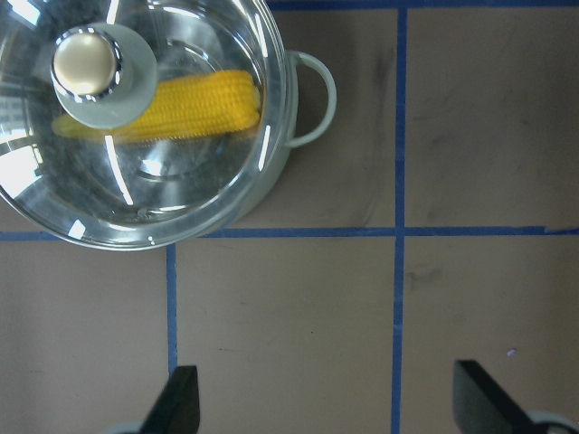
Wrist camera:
The arm's lateral step to align the jaws with the lid seen at (129,153) is 6.4 inches to the left.
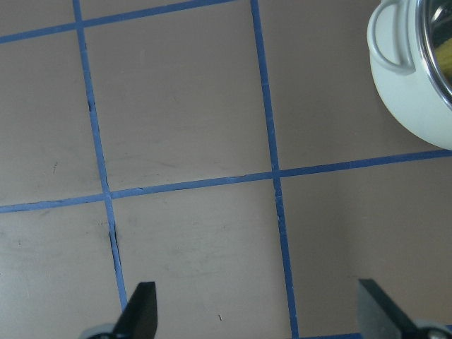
The arm's lateral step to align the jaws with the lid seen at (431,47) is 6.4 inches to the right.
